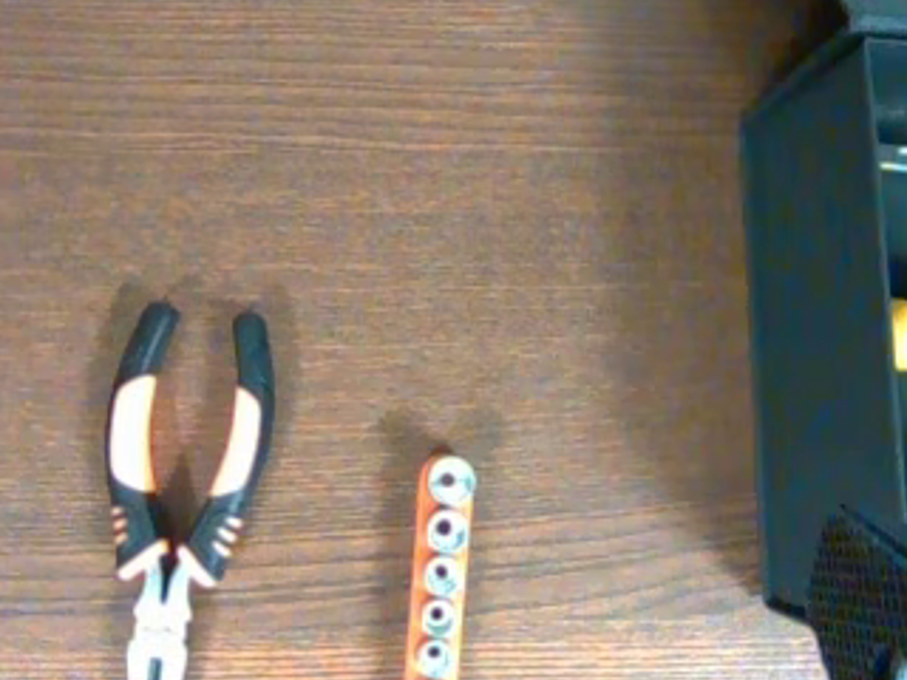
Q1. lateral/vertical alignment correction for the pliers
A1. Shift it 6.5cm to the left and 15.9cm down.

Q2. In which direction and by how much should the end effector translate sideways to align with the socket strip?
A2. Maybe 2.2cm to the right.

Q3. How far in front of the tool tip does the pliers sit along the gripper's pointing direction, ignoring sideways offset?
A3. 15.1cm in the pointing direction.

